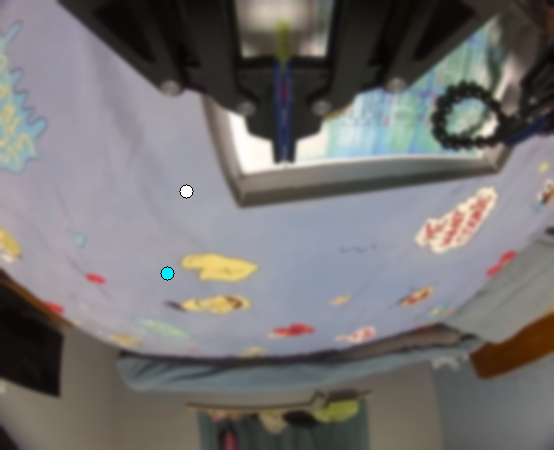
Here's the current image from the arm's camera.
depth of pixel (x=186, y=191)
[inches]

7.8 inches

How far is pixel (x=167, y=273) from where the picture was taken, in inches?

12.0 inches

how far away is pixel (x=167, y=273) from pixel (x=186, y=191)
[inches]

6.4 inches

